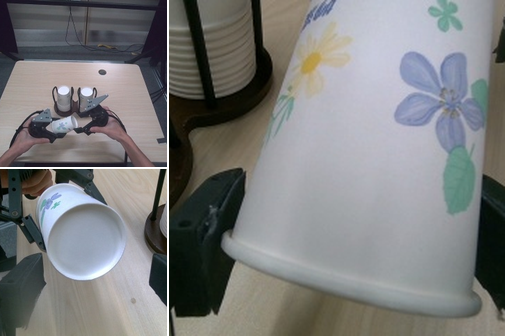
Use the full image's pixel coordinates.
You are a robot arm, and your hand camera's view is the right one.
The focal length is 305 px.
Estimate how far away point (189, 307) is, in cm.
6.8
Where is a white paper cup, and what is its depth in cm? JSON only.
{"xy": [369, 161], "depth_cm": 5.3}
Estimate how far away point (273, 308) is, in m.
0.146
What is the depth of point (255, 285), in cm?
15.2
